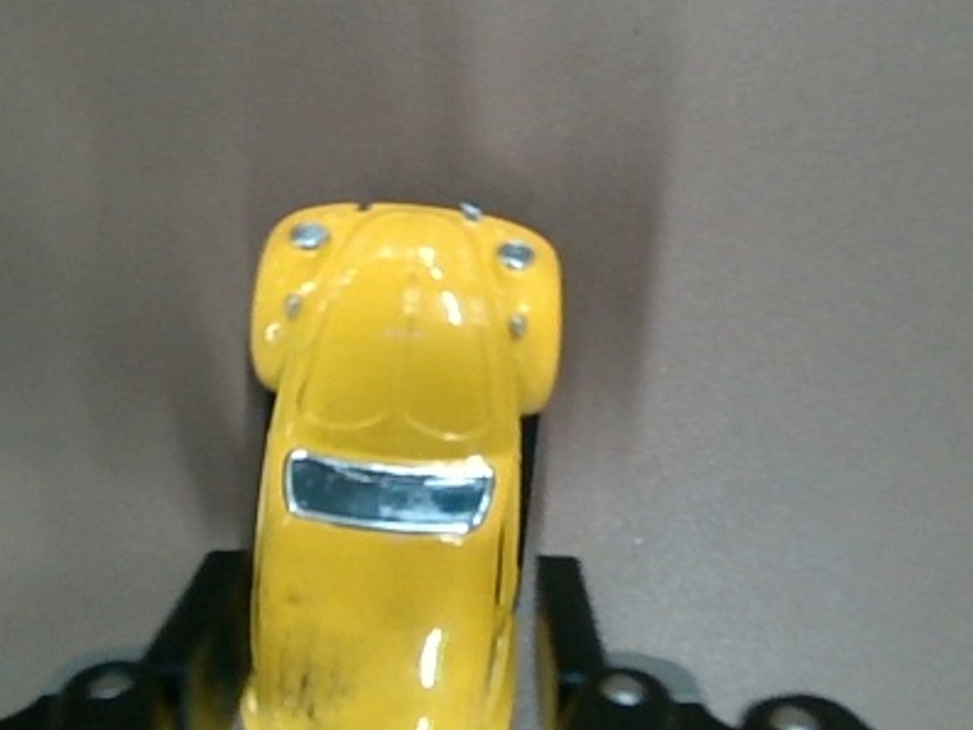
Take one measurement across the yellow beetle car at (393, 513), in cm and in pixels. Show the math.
True size: about 3.7 cm
Opposite edges: (259, 511), (524, 516)
Apparent size = sqrt((524 - 259)^2 + (516 - 511)^2) = 265 px
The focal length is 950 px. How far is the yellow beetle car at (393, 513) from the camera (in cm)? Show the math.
Depth = focal length * true size / apparent size = 950 * 3.7 / 265 = 13.3 cm
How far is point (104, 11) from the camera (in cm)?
14.7
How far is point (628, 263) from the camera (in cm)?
15.4
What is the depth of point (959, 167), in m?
0.150
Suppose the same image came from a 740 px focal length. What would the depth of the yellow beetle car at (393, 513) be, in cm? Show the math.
Depth = focal length * true size / apparent size = 740 * 3.7 / 265 = 10.3 cm
